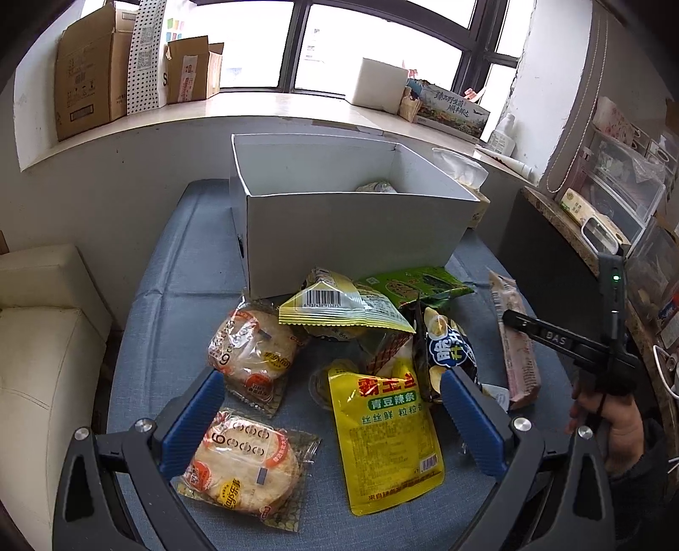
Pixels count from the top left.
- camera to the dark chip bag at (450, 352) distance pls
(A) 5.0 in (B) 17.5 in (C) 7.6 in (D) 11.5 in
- C
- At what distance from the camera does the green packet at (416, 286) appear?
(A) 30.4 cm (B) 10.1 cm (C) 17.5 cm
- A
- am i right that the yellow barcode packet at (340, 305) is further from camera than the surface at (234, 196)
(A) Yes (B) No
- B
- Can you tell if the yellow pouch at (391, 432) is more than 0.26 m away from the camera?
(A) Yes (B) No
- B
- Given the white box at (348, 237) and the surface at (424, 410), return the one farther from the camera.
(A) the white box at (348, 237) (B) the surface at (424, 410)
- A
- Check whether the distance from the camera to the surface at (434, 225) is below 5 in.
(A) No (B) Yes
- A
